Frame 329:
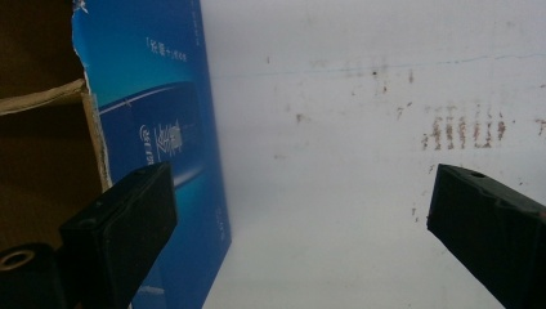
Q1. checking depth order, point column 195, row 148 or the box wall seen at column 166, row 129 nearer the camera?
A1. The box wall seen at column 166, row 129 is closest.

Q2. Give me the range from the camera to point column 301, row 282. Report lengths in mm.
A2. Roughly 298 mm.

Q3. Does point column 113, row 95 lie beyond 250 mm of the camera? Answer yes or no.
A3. No.

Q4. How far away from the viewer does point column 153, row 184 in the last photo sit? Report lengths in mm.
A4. About 79 mm.

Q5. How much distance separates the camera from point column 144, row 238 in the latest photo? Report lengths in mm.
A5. I'd estimate 73 mm.

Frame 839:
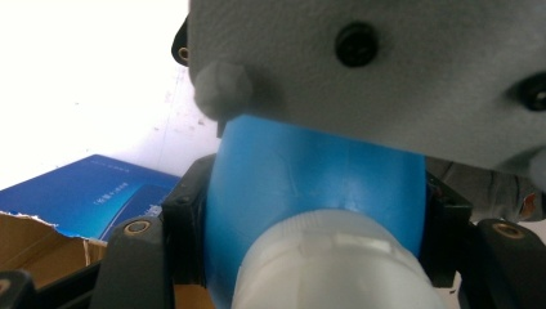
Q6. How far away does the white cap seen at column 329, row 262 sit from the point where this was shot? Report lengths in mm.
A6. That's 49 mm.

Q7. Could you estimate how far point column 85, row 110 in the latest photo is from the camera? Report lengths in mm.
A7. That's 348 mm.

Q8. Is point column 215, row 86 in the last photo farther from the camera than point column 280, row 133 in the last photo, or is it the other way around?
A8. That would be point column 280, row 133 in the last photo.

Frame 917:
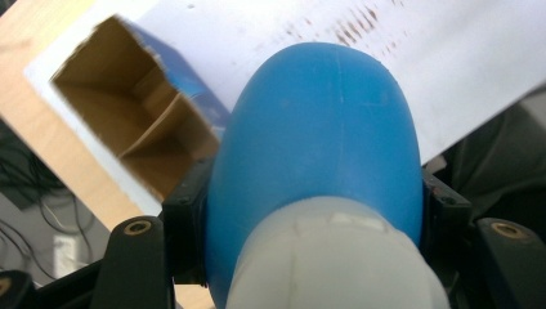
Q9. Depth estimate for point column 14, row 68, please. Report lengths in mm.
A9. 444 mm from the camera.

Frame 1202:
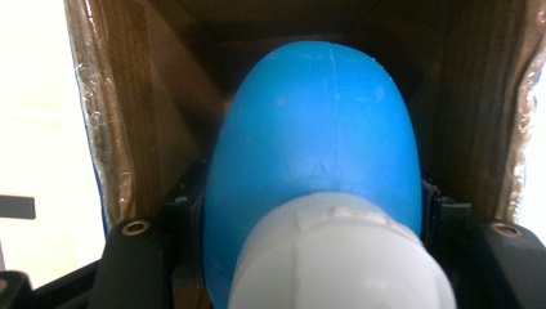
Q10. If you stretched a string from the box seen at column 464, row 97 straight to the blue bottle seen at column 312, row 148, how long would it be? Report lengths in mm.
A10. It comes to 52 mm.

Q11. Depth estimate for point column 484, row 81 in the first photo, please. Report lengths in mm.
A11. That's 240 mm.

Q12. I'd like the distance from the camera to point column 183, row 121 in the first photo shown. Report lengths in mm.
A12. 184 mm, roughly.

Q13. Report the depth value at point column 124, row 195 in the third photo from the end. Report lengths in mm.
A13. The camera is 288 mm from point column 124, row 195 in the third photo from the end.

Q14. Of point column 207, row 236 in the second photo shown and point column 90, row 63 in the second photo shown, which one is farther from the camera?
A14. I'd go with point column 90, row 63 in the second photo shown.

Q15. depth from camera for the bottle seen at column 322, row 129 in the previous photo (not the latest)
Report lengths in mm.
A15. 71 mm.

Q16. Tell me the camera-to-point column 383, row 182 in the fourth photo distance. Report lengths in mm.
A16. Roughly 74 mm from the viewpoint.

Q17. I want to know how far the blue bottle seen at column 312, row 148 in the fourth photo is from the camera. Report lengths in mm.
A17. The blue bottle seen at column 312, row 148 in the fourth photo sits about 71 mm away.

